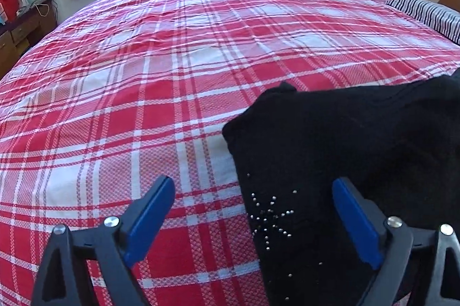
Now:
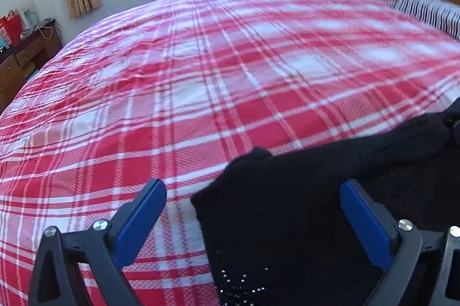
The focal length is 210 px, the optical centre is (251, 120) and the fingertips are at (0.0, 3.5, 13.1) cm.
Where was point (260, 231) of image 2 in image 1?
[288, 158]
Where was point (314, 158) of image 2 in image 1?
[333, 96]
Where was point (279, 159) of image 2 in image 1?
[304, 95]
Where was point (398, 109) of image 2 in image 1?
[393, 81]
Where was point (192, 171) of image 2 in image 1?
[216, 114]
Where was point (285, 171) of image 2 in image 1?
[310, 105]
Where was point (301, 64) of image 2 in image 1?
[307, 39]
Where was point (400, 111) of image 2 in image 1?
[394, 82]
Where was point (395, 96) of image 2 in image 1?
[390, 71]
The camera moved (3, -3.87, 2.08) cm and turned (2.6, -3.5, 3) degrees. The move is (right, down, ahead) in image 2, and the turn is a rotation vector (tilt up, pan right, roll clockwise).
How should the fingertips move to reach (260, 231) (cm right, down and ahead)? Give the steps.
In image 1: (288, 158)
Lens distortion: too large to triangulate
Depth ≈ 11.9 cm
Right of the camera ≈ 0.6 cm
Down from the camera ≈ 7.0 cm
Offset = (right, down, depth) - fingertips = (0.6, 7.0, 11.9) - (0.0, 3.5, 13.1) = (0.6, 3.5, -1.2) cm
If I closed now, would that point be between the fingertips? no
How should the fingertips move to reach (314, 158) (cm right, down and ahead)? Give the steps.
In image 1: (333, 96)
Lens distortion: small
With the camera's turn undone = (333, 96) rotated by (-2.6, 3.5, -3) degrees = (347, 100)
Parallax in y = 100 - 158 = -58 px
Pixels from centre = 100 - 120 = -20 px
Depth = (focal length × move down - pixels from centre × move ahead) / parallax = (210 × (-3.87) - (-20) × 2.08) / (-58) = (-812.7 - (-41.6)) / (-58) = -771.1 / (-58) = 13.3 cm
Right of the camera = (x - centre x) × depth / focal length = (314 - 251) × 13.3 / 210 = 4.0 cm
Down from the camera = (y - centre y) × depth / focal length = (158 - 120) × 13.3 / 210 = 2.4 cm
Offset = (right, down, depth) - fingertips = (4.0, 2.4, 13.3) - (0.0, 3.5, 13.1) = (4.0, -1.1, 0.2) cm
If I closed now, would that point be between the fingertips? maybe
